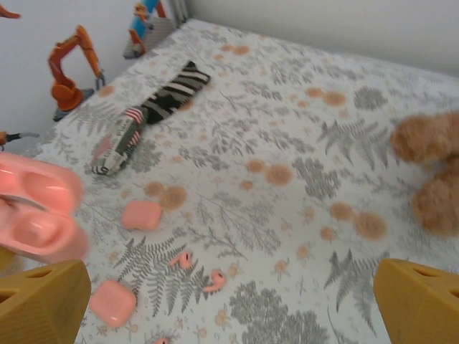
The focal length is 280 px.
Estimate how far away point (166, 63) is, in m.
0.69
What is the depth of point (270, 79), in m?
0.58
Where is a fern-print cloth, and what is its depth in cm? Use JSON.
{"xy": [275, 175], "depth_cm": 44.8}
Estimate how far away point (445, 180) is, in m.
0.34
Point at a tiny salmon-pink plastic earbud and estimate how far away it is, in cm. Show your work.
Pixel: (217, 276)
Edge pixels: (212, 291), (221, 272)
Apparent size = sqrt((221 - 212)^2 + (291 - 272)^2) = 21 px
True size ≈ 2.6 cm
Distance from the camera = focal length * true size / apparent size = 280 * 2.6 / 21 = 34.7 cm
